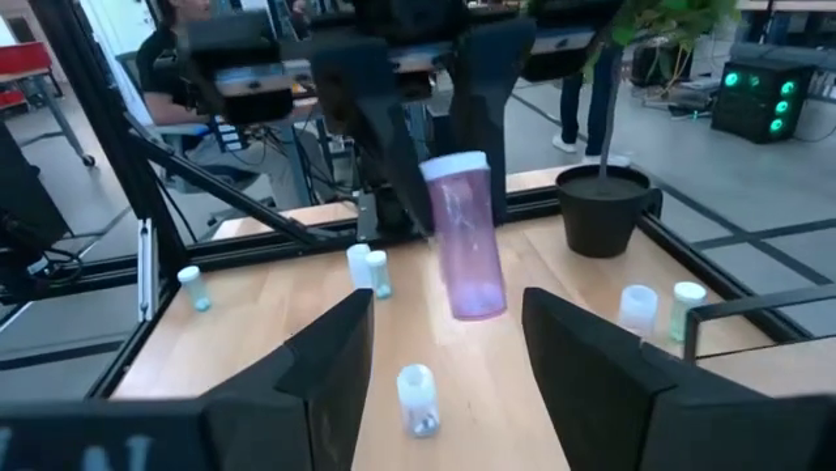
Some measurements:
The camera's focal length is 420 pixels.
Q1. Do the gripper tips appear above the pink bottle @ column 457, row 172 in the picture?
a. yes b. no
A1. b

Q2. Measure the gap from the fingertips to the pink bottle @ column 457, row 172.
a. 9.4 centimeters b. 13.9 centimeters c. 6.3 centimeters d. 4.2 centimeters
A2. c

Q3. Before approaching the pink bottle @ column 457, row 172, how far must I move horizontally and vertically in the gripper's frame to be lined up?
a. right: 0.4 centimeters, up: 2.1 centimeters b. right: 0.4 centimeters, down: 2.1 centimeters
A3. a

